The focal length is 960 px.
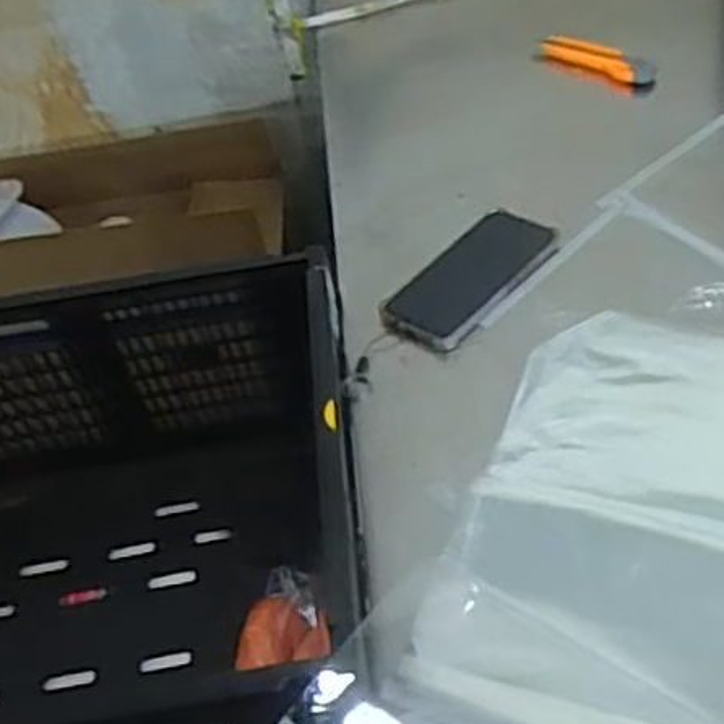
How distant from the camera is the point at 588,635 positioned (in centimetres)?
56.7

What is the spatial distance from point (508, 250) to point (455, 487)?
0.858ft

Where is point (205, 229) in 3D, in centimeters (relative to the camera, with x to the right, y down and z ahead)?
(-19.8, -17.1, 126.6)

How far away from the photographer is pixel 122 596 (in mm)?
882

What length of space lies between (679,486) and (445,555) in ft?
0.555

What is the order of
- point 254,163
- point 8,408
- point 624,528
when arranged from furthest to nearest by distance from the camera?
point 254,163
point 8,408
point 624,528

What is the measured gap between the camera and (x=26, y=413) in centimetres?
93.7

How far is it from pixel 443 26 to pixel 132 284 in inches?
24.33

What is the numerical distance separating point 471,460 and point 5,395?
46.9 cm

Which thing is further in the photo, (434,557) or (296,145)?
(296,145)

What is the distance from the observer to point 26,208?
1.527 metres

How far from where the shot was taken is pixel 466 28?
123.1cm

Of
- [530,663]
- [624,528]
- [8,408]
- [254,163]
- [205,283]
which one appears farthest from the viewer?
[254,163]

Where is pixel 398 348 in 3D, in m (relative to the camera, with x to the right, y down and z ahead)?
(0.031, -0.011, 0.799)

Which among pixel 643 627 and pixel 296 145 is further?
pixel 296 145

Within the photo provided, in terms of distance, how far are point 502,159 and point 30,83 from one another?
0.836 meters

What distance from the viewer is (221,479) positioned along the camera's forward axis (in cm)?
94.2

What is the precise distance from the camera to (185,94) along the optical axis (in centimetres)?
151.4

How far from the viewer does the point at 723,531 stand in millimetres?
605

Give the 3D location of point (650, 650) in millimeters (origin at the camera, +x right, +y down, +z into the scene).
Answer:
(170, 170, 553)

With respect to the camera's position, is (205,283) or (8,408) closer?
(205,283)

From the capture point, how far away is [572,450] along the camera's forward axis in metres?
0.673

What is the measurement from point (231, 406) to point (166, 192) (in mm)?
669
